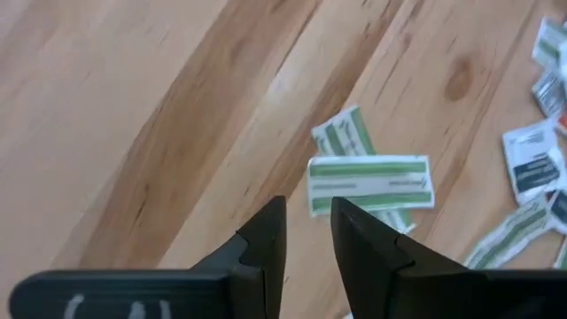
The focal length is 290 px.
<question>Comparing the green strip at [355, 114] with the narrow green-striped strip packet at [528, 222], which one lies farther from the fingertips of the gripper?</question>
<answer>narrow green-striped strip packet</answer>
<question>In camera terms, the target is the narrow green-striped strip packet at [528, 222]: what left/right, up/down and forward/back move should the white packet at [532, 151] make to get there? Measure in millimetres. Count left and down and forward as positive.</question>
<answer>(3, 53, 1)</answer>
